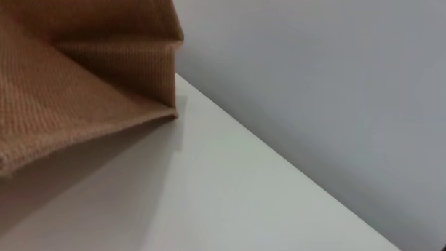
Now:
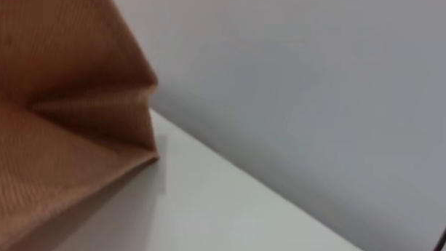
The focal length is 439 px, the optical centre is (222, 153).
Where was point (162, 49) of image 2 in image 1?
[188, 10]
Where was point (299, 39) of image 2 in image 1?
[335, 9]
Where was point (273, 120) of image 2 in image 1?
[296, 93]
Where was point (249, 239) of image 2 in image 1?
[260, 210]
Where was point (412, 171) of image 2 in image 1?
[436, 157]
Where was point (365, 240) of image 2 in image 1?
[376, 224]
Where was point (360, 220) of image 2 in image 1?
[373, 204]
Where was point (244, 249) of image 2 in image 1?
[254, 218]
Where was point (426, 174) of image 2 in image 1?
out of view
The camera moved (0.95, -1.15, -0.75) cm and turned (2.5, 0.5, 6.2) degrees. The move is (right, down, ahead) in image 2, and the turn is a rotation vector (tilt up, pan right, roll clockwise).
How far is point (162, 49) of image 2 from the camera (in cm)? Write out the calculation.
Same point in image 1: (188, 10)
Lens distortion: small
With the camera's turn undone = (188, 10) rotated by (-2.5, -0.5, -6.2) degrees = (171, 35)
Parallax in y = 35 - 49 = -14 px
Pixels from centre = 35 - 153 = -118 px
Depth = (focal length * move down - pixels from centre * move ahead) / parallax = (439 * (-1.15) - (-118) * (-0.75)) / (-14) = (-504.85 - 88.5) / (-14) = -593.35 / (-14) = 42.4 cm
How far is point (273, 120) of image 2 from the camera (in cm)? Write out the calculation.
Same point in image 1: (296, 93)
Lens distortion: small
With the camera's turn undone = (296, 93) rotated by (-2.5, -0.5, -6.2) degrees = (286, 105)
Parallax in y = 105 - 120 = -15 px
Pixels from centre = 105 - 153 = -48 px
Depth = (focal length * move down - pixels from centre * move ahead) / parallax = (439 * (-1.15) - (-48) * (-0.75)) / (-15) = (-504.85 - 36) / (-15) = -540.85 / (-15) = 36.1 cm
